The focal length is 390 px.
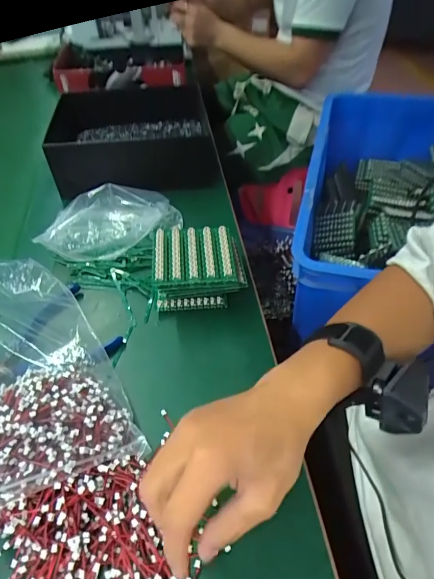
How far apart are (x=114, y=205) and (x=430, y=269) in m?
0.38

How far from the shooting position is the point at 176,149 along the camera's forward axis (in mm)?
553

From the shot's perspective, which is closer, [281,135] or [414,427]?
[414,427]

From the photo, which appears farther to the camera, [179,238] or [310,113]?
[310,113]

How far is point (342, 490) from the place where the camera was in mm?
460

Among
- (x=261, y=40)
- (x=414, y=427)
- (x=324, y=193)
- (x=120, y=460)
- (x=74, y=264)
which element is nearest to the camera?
(x=414, y=427)

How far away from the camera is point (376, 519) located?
0.42 metres

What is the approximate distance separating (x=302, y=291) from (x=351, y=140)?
62.9cm

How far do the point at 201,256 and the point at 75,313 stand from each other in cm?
14.6

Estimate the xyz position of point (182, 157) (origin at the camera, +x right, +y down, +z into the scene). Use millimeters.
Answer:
(-50, -190, 562)

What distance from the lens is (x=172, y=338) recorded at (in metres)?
0.43

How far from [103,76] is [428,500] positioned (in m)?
0.79

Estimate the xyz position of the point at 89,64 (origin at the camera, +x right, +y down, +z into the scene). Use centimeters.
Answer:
(-26.5, -46.6, 81.1)

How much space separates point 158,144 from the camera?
1.794 feet

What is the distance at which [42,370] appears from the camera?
0.36m

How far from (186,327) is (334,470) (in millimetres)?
250

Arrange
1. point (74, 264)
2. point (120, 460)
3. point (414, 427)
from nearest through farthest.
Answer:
point (414, 427)
point (120, 460)
point (74, 264)

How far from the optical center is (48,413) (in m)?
0.33

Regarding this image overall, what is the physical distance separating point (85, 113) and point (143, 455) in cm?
58.3

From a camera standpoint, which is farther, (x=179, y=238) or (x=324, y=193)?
(x=324, y=193)

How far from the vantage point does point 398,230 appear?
741mm

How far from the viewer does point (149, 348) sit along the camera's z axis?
41.9cm

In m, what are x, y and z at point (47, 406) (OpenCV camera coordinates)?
(-0.142, 0.098, 0.328)
